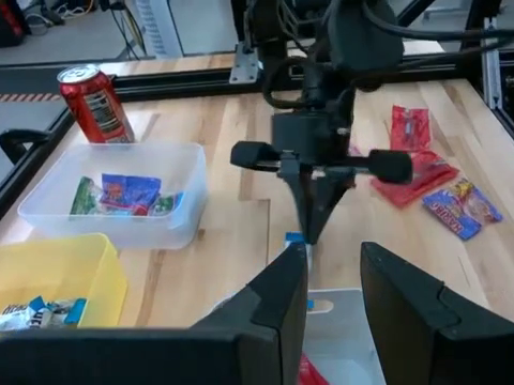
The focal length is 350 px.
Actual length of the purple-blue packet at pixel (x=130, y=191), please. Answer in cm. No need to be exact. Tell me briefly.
close to 7 cm
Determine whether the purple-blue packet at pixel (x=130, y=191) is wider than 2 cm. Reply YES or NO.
YES
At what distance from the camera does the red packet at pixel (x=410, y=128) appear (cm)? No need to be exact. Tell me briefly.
54 cm or so.
